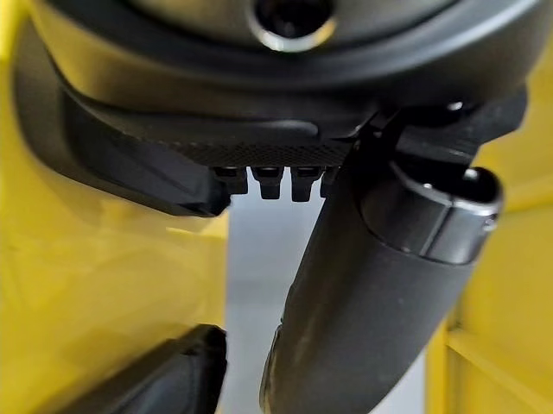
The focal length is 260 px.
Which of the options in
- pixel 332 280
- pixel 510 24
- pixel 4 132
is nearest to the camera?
pixel 510 24

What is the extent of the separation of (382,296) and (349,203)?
2.3cm

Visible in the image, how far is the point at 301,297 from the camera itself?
0.07m

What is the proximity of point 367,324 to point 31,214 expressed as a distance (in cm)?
14.6

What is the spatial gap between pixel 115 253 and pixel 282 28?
15.3cm

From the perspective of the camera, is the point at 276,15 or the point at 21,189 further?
the point at 21,189

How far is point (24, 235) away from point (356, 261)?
14.2cm

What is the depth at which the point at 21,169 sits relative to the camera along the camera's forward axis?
11.4 centimetres

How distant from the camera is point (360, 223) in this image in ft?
0.20

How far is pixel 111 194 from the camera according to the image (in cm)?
14.8

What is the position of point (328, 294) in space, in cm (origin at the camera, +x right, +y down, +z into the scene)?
(1.0, 2.0, 6.8)

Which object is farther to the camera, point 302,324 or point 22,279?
point 22,279

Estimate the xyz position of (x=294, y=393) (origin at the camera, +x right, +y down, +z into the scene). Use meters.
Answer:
(0.001, 0.053, 0.078)

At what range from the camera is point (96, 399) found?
134 millimetres

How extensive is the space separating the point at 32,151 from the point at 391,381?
17.1 cm

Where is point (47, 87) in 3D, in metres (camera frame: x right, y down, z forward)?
(-0.106, -0.057, 0.114)

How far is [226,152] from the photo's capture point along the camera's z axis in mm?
77

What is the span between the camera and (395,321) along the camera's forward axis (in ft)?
0.21

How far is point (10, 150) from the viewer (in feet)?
0.37

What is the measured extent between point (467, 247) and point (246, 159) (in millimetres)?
62

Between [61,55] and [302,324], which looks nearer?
[61,55]

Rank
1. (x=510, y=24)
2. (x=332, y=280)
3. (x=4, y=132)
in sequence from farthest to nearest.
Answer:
(x=4, y=132)
(x=332, y=280)
(x=510, y=24)

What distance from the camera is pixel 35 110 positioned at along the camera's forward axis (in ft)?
0.38
